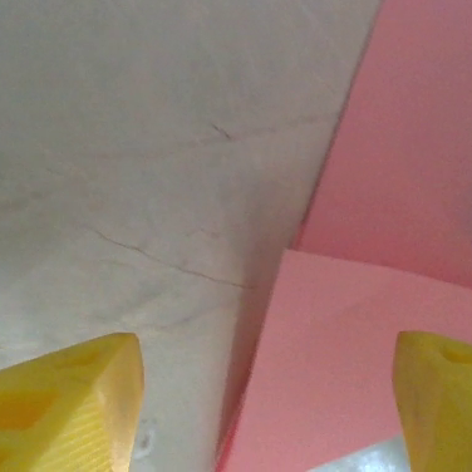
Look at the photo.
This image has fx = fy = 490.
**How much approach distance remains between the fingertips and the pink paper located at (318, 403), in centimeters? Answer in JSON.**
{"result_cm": 4.1}

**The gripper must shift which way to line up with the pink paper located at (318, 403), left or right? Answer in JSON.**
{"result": "right"}

